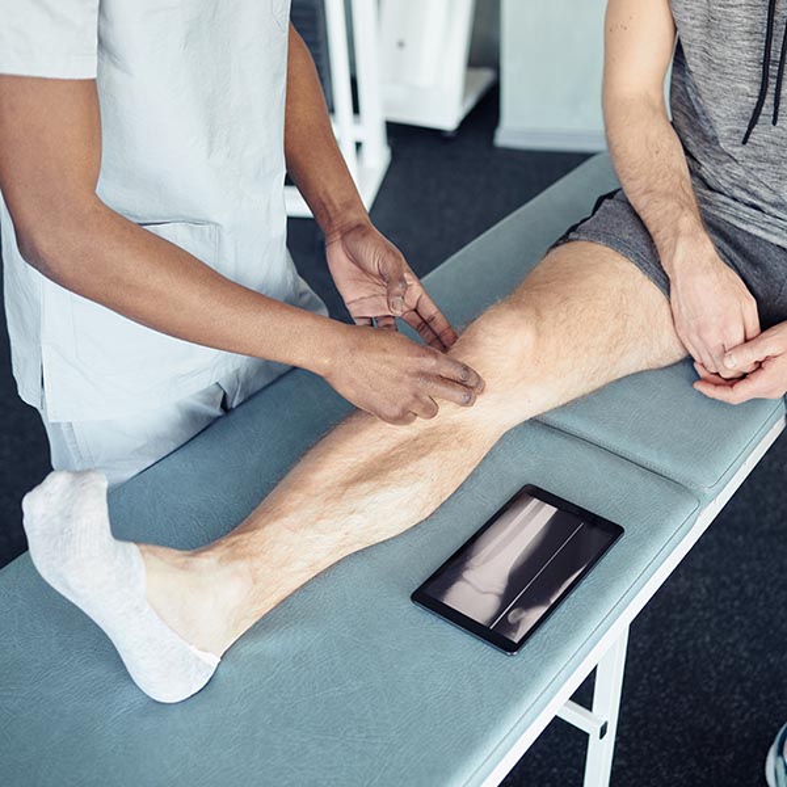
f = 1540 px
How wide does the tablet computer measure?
0.11m wide.
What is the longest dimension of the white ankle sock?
Estimated 0.23m.
